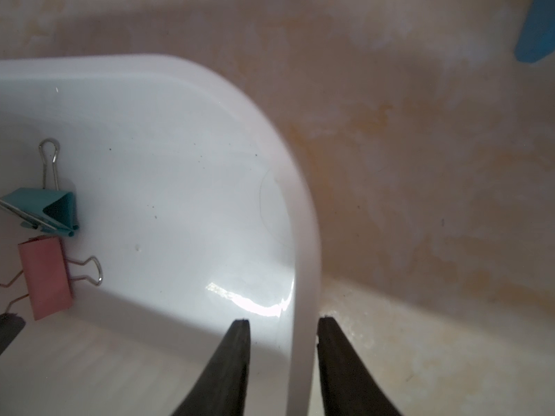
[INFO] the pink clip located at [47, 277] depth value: 17 centimetres
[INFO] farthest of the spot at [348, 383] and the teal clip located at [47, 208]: the teal clip located at [47, 208]
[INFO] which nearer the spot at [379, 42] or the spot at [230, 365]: the spot at [230, 365]
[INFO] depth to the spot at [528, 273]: 10 centimetres
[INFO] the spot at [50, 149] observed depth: 17 centimetres
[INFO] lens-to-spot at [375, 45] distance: 11 centimetres
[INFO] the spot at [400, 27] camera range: 11 centimetres
